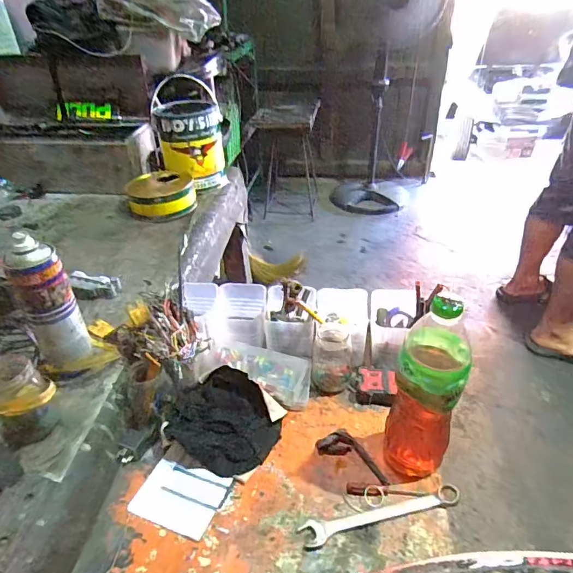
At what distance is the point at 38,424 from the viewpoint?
1.824ft

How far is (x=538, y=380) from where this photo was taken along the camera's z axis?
4.466 feet

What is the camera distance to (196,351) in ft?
2.181

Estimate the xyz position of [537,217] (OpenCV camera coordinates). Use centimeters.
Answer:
(84.4, -23.2, 147.1)

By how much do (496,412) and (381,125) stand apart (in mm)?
1562

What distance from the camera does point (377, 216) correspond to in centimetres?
224.1

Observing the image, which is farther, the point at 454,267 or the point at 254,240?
the point at 254,240

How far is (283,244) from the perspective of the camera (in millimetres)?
2075

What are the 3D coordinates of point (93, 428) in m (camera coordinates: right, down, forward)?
(-0.256, 0.188, 0.579)

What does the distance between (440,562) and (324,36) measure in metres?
2.377

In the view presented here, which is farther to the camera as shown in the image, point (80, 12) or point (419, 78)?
point (419, 78)

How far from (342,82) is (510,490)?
1.987 m

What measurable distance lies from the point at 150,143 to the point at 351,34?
150.0 cm

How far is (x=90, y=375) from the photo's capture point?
2.125 ft

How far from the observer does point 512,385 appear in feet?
4.340

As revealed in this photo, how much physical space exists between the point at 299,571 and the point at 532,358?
1.221 meters

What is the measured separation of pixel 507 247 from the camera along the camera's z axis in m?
1.896

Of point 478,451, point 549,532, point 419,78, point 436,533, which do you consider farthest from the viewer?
point 419,78

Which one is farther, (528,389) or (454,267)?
(454,267)

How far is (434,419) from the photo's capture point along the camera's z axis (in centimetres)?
52.3

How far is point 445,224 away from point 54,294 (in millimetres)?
1903

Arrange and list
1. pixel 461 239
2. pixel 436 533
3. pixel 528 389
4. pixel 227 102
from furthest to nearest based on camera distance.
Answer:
pixel 461 239
pixel 227 102
pixel 528 389
pixel 436 533

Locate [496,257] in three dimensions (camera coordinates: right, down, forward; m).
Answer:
(0.889, -0.123, 1.850)
